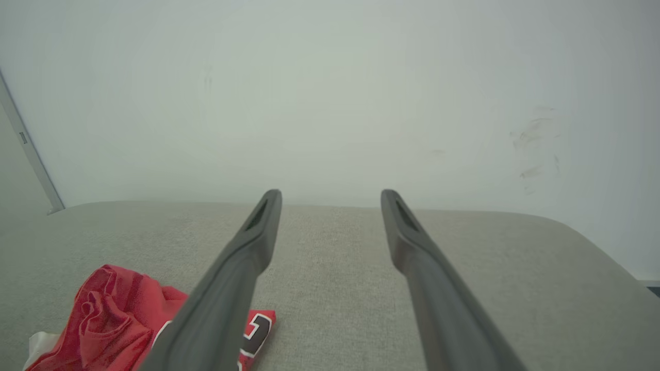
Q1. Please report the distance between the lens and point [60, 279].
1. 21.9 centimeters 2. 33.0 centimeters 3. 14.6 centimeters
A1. 2

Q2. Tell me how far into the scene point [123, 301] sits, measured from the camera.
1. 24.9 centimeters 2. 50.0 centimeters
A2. 1

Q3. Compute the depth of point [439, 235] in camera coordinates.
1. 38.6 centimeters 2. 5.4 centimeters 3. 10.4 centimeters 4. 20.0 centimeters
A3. 1

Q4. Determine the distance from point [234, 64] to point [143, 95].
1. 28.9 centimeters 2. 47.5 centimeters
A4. 1

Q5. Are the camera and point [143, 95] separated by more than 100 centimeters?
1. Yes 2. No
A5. 2

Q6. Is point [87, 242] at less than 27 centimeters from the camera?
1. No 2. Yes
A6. 1

